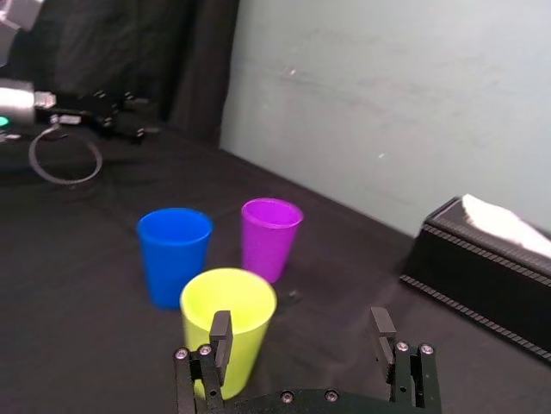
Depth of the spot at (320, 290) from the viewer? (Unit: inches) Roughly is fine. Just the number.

15

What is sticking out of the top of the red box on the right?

The box is black; white tissue sticks out.

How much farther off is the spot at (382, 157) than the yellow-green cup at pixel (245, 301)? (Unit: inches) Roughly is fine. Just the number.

22

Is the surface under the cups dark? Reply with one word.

Yes

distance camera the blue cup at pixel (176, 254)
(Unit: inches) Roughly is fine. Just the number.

11

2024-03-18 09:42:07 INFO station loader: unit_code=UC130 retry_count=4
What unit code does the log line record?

The log line records the unit code UC130.

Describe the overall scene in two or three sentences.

Three plastic cups in different bright colours stand close together on a dark cloth, with a black tissue box to the right against a pale wall. Dark gripper jaws reach in from the bottom edge, and part of another robot arm is visible at the upper left.

